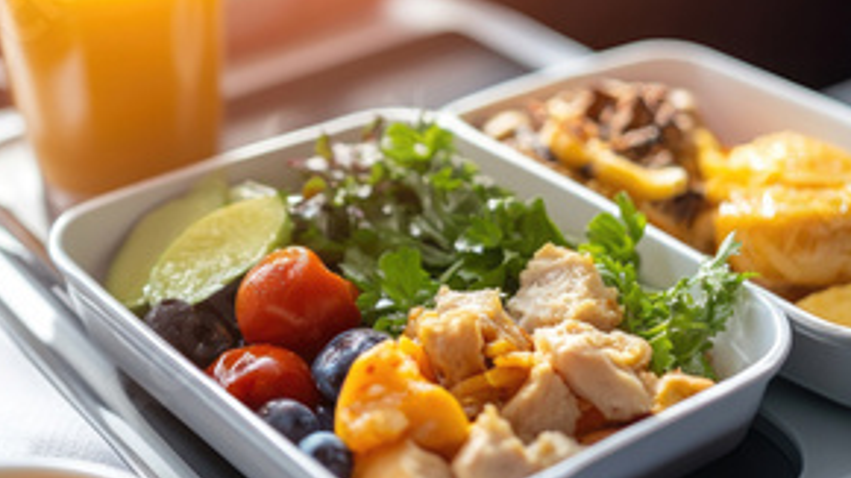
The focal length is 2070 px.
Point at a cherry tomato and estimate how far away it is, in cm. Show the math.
Location: (294, 303)
Edge pixels: (236, 297), (359, 312)
Span in pixels = √((359 − 236)² + (312 − 297)²) = 124 px
True span ≈ 3.1 cm
Distance from the camera = focal length × true span / span in pixels = 2070 × 3.1 / 124 = 51.8 cm
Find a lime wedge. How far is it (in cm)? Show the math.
Location: (218, 250)
Edge pixels: (145, 297), (286, 206)
Span in pixels = √((286 − 145)² + (297 − 206)²) = 168 px
True span ≈ 4.5 cm
Distance from the camera = focal length × true span / span in pixels = 2070 × 4.5 / 168 = 55.4 cm
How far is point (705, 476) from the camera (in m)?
0.493
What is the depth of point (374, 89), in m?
0.706
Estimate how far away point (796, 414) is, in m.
0.515
